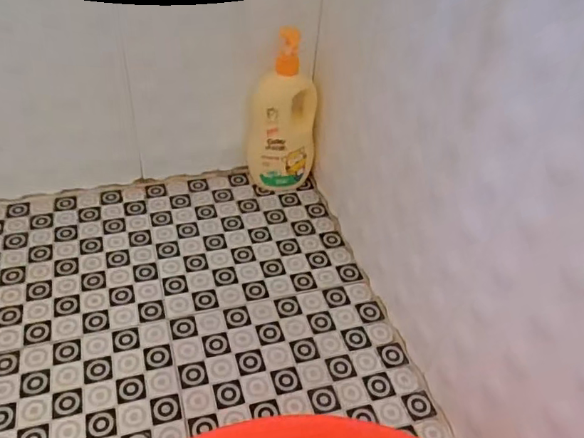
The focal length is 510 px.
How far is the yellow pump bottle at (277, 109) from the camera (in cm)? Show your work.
Endpoints: (287, 26), (278, 192)
Physical size ≈ 25.5 cm
Size in pixels = √((287 − 278)² + (192 − 26)²) = 166 px
Depth = focal length × physical size / size in pixels = 510 × 25.5 / 166 = 78.3 cm
